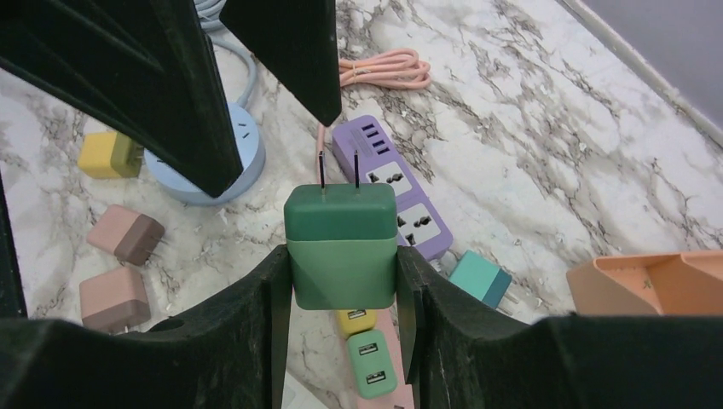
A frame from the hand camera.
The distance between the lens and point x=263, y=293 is 9.7 cm.
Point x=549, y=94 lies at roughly 44.6 cm from the camera.
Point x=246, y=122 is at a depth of 36.7 cm.
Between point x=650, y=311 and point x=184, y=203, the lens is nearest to point x=650, y=311.
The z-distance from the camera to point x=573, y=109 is 43.7 cm.
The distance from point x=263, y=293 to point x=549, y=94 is 45.8 cm.
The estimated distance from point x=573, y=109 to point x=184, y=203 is 44.6 cm.
